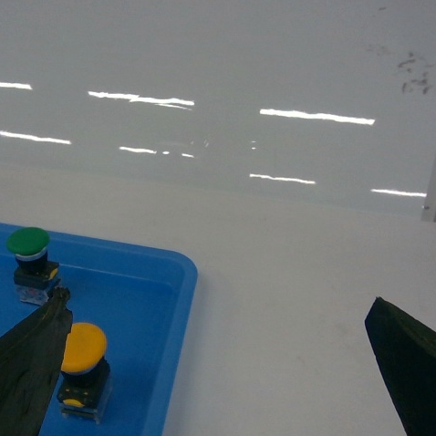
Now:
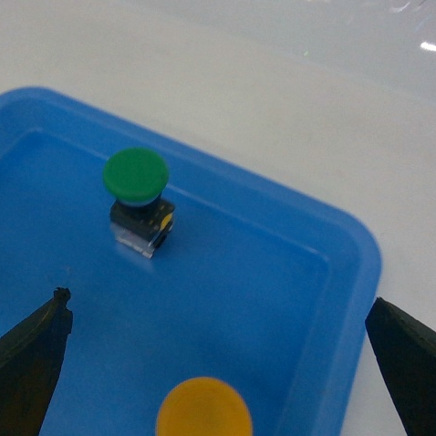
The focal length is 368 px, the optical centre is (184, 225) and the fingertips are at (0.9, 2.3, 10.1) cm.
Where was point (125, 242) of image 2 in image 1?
[28, 300]
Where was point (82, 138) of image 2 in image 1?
out of view
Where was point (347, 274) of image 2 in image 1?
[178, 286]
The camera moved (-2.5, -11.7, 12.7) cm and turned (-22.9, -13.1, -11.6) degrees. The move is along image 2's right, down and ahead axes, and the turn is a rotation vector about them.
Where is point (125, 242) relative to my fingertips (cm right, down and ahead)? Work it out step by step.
In image 1: (28, 300)
Lens distortion: small
With the camera's turn undone = (28, 300) rotated by (22.9, 13.1, 11.6) degrees = (123, 128)
Disparity in y = 128 - 242 = -114 px
Pixels from centre = 128 - 225 = -97 px
Depth = (focal length * move down - pixels from centre * move ahead) / disparity = (368 * (-11.7) - (-97) * 12.7) / (-114) = (-4305.6 - (-1231.9)) / (-114) = -3073.7 / (-114) = 27.0 cm
Right of the camera = (x - centre x) * depth / focal length = (125 - 184) * 27.0 / 368 = -4.3 cm
Down from the camera = (y - centre y) * depth / focal length = (242 - 225) * 27.0 / 368 = 1.2 cm
Offset = (right, down, depth) - fingertips = (-4.3, 1.2, 27.0) - (0.9, 2.3, 10.1) = (-5.2, -1.1, 16.9) cm
Between the fingers? no
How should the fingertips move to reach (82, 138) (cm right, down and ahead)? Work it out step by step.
In image 1: out of view, so can't triangulate
Depth by eye: about 32.1 cm
Right of the camera = (x - centre x) * depth / focal length = (82 - 184) * 32.1 / 368 = -8.9 cm
Down from the camera = (y - centre y) * depth / focal length = (138 - 225) * 32.1 / 368 = -7.6 cm
Offset = (right, down, depth) - fingertips = (-8.9, -7.6, 32.1) - (0.9, 2.3, 10.1) = (-9.8, -9.9, 22.0) cm
Between the fingers? no
